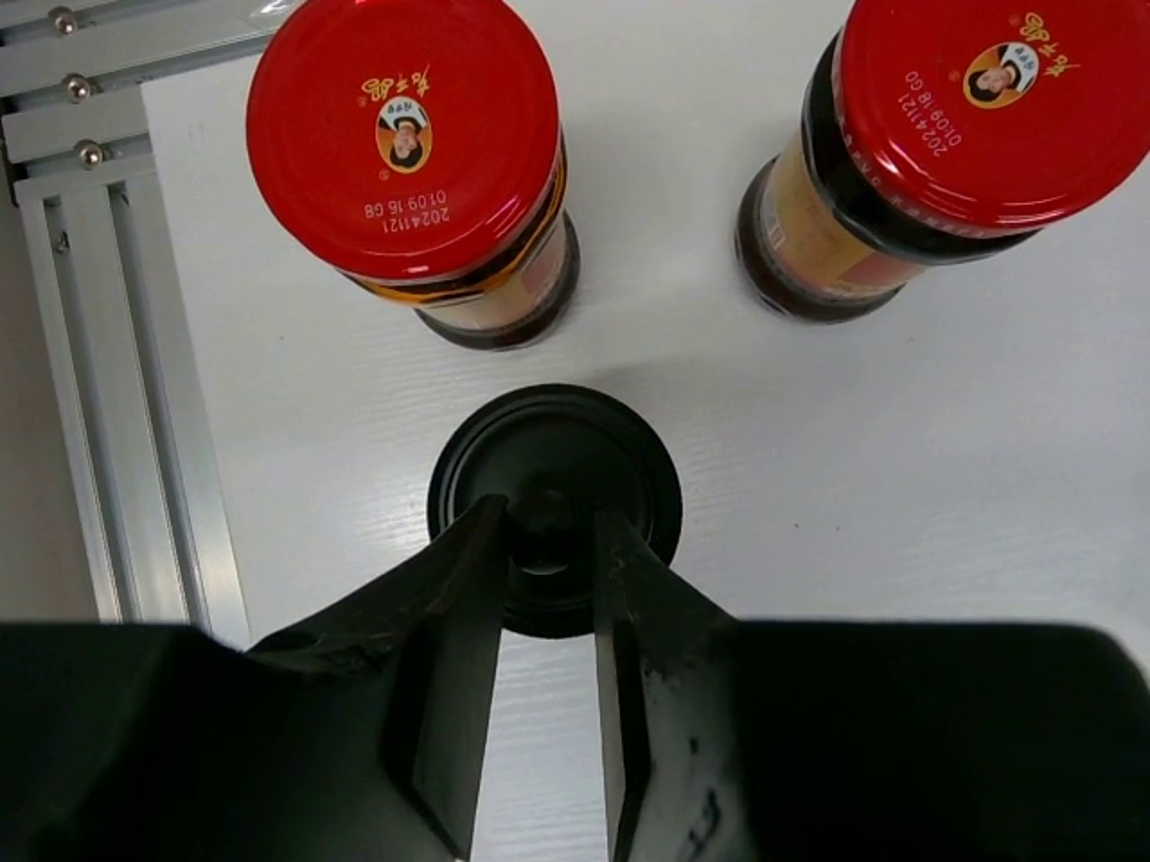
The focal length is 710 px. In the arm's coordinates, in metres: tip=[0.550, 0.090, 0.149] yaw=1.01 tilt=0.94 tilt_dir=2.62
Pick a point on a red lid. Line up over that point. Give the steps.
Red lid: pixel (405, 115)
Where the gripper would land: (546, 516)
Gap right in the image ≈ -0.029 m
Gap up in the image ≈ 0.082 m
Image right, in the arm's axes = (cos(yaw), sin(yaw)) = (cos(1.01), sin(1.01)) = (0.532, 0.847)
Image up, in the arm's axes = (-sin(yaw), cos(yaw)) = (-0.847, 0.532)
Move = gap right × image right + gap up × image up = -0.029 × (0.532, 0.847) + 0.082 × (-0.847, 0.532) = (-0.085, 0.019) m
New position = tip + move = (0.550, 0.090) + (-0.085, 0.019) = (0.465, 0.109) m
Distance to move = √((-0.085)² + 0.019²) = 0.087 m
Lined up before the move (within 0.02 m)? 0.087 ≥ 0.02, so no
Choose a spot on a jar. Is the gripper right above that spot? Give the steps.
Jar: pixel (964, 124)
Where the gripper would land: (546, 516)
Gap right in the image ≈ 0.083 m
Gap up in the image ≈ 0.080 m
Image right, in the arm's axes = (cos(yaw), sin(yaw)) = (cos(1.01), sin(1.01)) = (0.532, 0.847)
Image up, in the arm's axes = (-sin(yaw), cos(yaw)) = (-0.847, 0.532)
Move = gap right × image right + gap up × image up = 0.083 × (0.532, 0.847) + 0.080 × (-0.847, 0.532) = (-0.024, 0.113) m
New position = tip + move = (0.550, 0.090) + (-0.024, 0.113) = (0.526, 0.203) m
Distance to move = √((-0.024)² + 0.113²) = 0.116 m
Lined up (within 0.02 m)? 0.116 ≥ 0.02, so no
